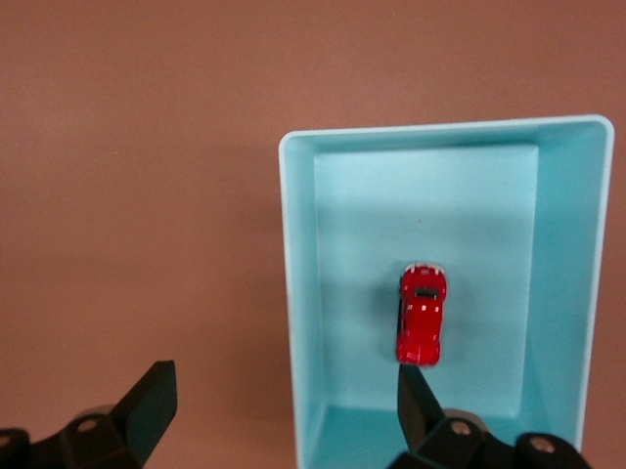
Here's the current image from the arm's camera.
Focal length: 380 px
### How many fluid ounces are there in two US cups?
There are 16 US fluid ounces in two US cups.

### How far across, left or right, is the red beetle toy located at (423, 326) from the jaws in cm? Just the number. Use signs: + is right.
+11.8

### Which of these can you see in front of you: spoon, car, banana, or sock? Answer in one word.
Car

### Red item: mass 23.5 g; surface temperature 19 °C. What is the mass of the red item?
23.5 g

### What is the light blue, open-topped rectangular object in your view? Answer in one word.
Bin

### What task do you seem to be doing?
Moving a toy into or out of a bin

### Along the approach axis only, how far from the fingertips to the red beetle toy located at (423, 326) in cm? Just the number.
19.9

### I need to know whether the blue box located at (298, 293) is less than 10 centimeters from the hand's fingertips. Return a boolean.
False

